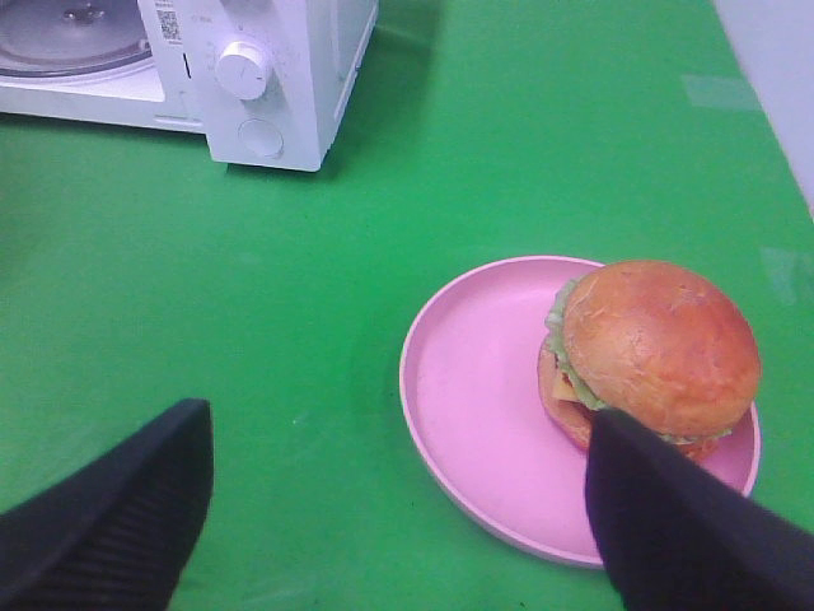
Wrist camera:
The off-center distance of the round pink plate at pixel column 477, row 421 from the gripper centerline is 1.9 inches to the right.
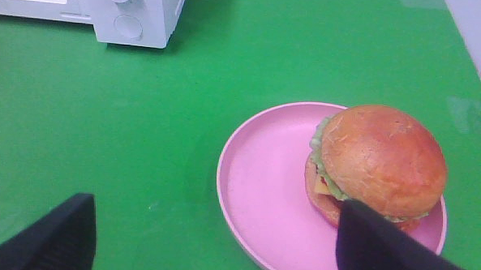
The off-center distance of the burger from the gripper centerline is 4.9 inches to the right.
